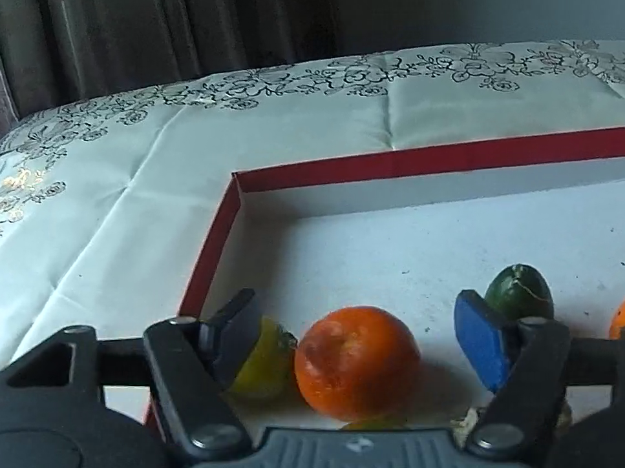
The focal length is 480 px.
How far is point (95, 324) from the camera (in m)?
0.219
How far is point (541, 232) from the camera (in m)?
0.240
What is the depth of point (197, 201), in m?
0.309
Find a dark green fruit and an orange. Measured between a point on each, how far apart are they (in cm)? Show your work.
Dark green fruit: at (521, 292), depth ≈ 16.8 cm
Orange: at (358, 363), depth ≈ 15.3 cm
Gap across the image ≈ 6.3 cm
Depth gap = 16.8 - 15.3 = 1.5 cm
Total distance = sqrt(gap across the image^2 + depth gap^2) = sqrt(6.3^2 + 1.5^2) = 6.5 cm
